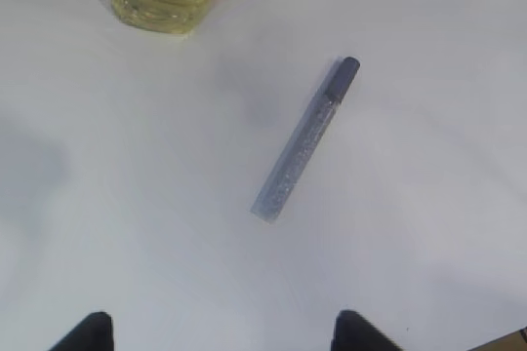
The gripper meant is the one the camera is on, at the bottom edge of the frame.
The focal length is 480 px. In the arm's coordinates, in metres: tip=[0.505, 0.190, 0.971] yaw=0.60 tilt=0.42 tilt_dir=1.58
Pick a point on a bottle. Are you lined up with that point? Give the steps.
Bottle: at (174, 17)
Where the gripper would land: (146, 257)
Error right in the image ≈ 0.017 m
Error up in the image ≈ 0.158 m
Image right, in the arm's axes = (cos(yaw), sin(yaw)) = (cos(0.60), sin(0.60)) = (0.825, 0.565)
Image up, in the arm's axes = (-sin(yaw), cos(yaw)) = (-0.565, 0.825)
Move = error right × image right + error up × image up = 0.017 × (0.825, 0.565) + 0.158 × (-0.565, 0.825) = (-0.075, 0.140) m
Goal = tip + move = (0.505, 0.190) + (-0.075, 0.140) = (0.430, 0.330) m
Length of the move = √((-0.075)² + 0.140²) = 0.159 m
Lined up (within 0.02 m)? 0.159 ≥ 0.02, so no
